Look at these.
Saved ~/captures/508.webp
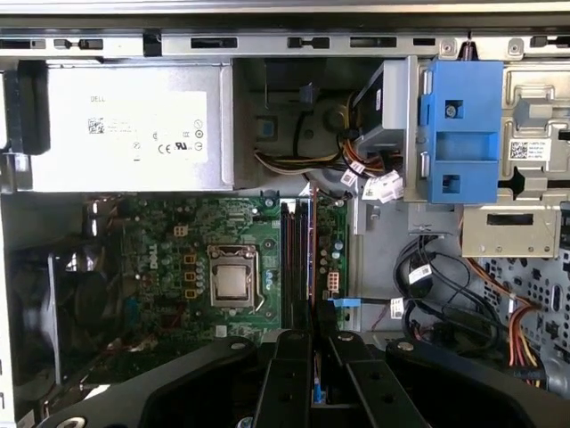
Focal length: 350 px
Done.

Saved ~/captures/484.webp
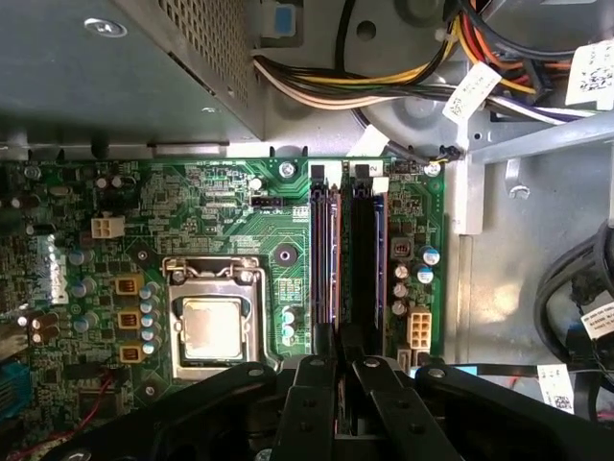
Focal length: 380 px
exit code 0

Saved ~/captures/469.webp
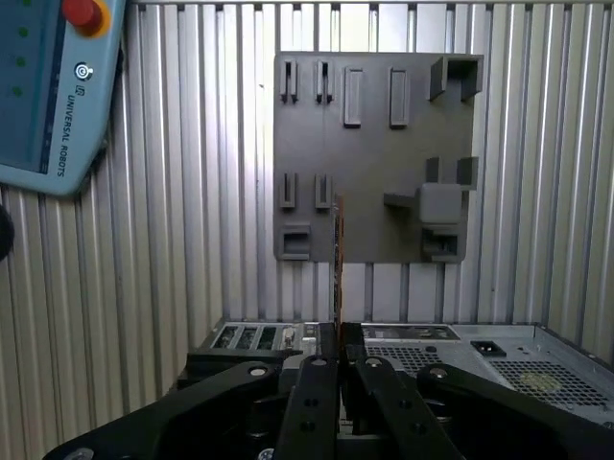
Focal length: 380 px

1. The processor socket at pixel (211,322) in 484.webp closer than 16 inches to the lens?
yes
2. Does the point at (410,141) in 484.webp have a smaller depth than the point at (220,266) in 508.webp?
yes
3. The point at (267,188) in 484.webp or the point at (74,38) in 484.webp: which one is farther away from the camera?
point at (267,188) in 484.webp
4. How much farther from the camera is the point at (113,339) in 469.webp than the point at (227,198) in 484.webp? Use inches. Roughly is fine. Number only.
9
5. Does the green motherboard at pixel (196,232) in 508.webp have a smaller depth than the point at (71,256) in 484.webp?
no
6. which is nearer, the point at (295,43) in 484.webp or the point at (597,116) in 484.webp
point at (597,116) in 484.webp
